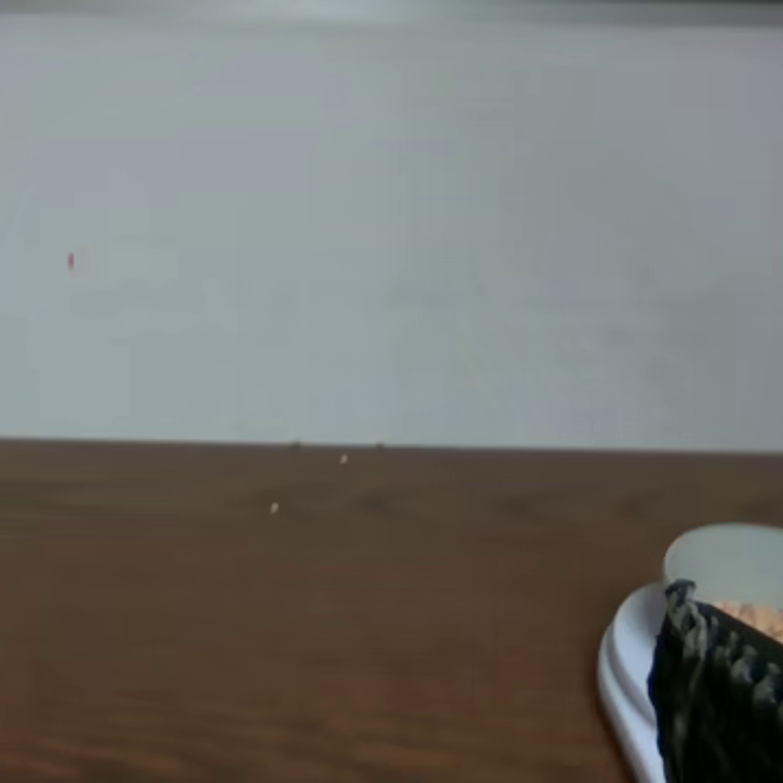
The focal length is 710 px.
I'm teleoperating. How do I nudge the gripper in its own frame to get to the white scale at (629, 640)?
Right 15.6 cm, down 19.8 cm, forward 19.5 cm
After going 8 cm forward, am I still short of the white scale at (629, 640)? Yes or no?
Yes
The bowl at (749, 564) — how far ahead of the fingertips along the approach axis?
22.6 cm
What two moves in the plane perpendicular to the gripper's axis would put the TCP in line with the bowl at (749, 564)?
Right 22.8 cm, down 17.5 cm
